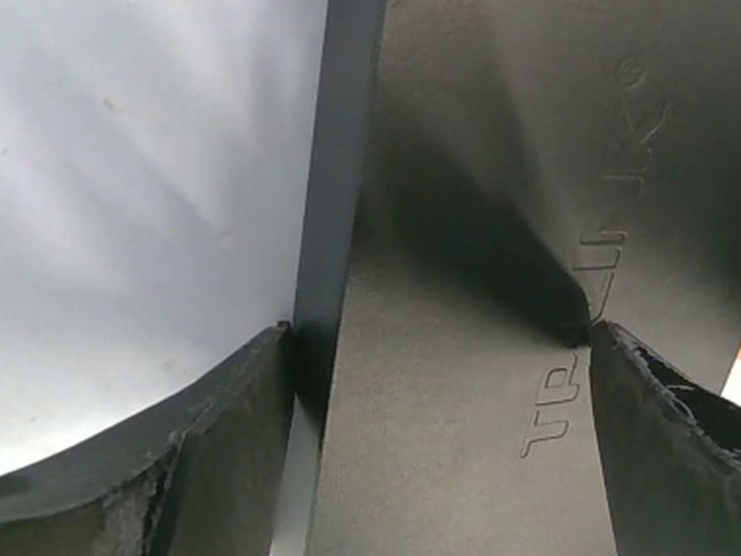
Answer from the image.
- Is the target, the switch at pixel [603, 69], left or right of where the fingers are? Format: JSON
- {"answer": "right"}
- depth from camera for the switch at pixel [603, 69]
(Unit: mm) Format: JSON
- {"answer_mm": 123}
